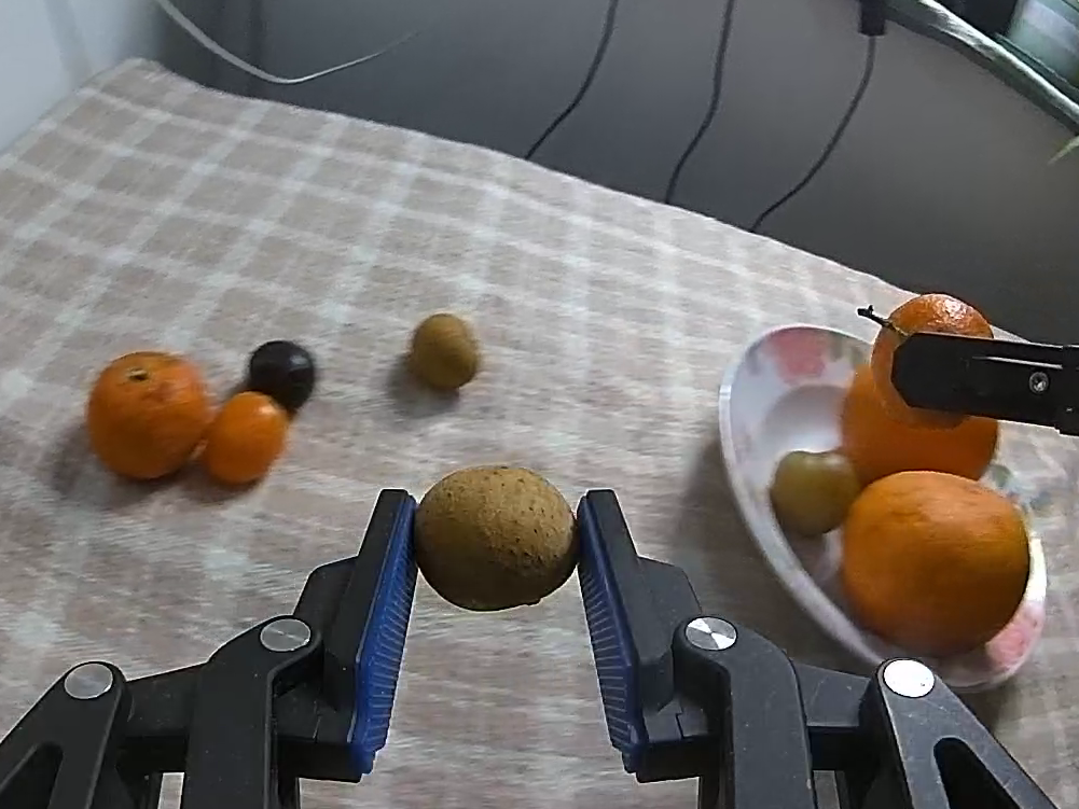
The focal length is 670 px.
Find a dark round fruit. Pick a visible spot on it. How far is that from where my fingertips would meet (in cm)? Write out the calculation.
Where the fingertips would meet: at (497, 513), depth ≈ 13.1 cm
Dark round fruit: at (280, 368), depth ≈ 21.1 cm
Forward = object depth − fingertip depth = 21.1 − 13.1 = 8.0 cm
Right of the fingertips ≈ -7.2 cm
Down from the fingertips ≈ -2.5 cm
Total distance = √(forward² + right² + down²) = √(8.0² + (-7.2)² + (-2.5)²) = 11.0 cm
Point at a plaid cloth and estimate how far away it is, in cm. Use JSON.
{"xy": [124, 208], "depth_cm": 26.6}
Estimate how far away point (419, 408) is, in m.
0.234
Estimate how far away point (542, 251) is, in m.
0.323
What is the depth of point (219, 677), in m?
0.069
